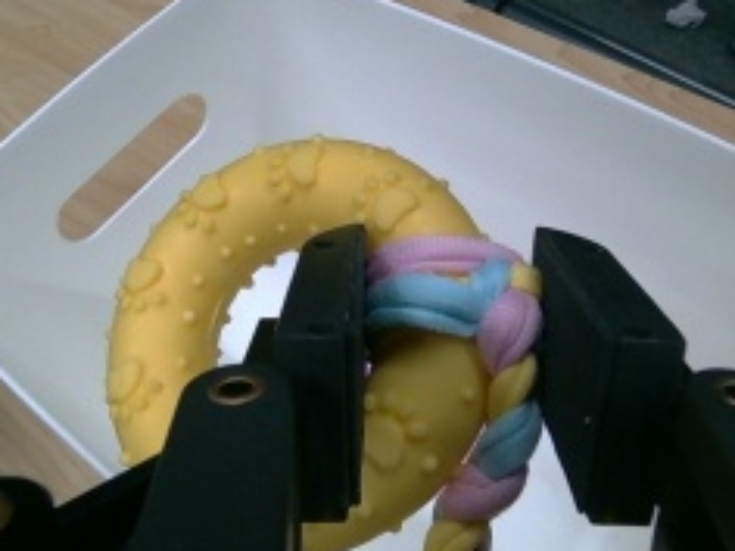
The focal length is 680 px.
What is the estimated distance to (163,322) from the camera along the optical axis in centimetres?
10.5

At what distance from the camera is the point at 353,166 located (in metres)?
0.110

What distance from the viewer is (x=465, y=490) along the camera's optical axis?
94 millimetres

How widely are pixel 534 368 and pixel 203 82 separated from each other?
239 millimetres

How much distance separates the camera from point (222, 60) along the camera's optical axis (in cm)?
29.2

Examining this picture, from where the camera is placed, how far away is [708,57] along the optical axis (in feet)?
4.101

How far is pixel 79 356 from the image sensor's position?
11.20 inches

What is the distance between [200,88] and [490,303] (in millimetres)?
235

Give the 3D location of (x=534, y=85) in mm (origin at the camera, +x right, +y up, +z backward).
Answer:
(59, 67, -234)

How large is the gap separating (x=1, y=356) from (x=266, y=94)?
0.537 feet

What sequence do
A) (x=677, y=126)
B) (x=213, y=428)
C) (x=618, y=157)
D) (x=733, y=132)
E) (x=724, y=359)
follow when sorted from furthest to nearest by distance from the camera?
1. (x=733, y=132)
2. (x=724, y=359)
3. (x=618, y=157)
4. (x=677, y=126)
5. (x=213, y=428)

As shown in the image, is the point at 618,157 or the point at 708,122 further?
the point at 708,122

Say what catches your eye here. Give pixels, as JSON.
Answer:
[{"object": "pastel braided rope", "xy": [499, 434]}, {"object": "ring", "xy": [188, 297]}]

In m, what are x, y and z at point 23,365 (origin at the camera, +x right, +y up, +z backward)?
(-0.112, -0.029, -0.225)

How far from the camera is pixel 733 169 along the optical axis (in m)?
0.207

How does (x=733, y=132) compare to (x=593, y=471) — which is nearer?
(x=593, y=471)

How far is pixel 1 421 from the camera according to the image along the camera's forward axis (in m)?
0.349

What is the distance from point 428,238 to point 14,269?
8.41 inches
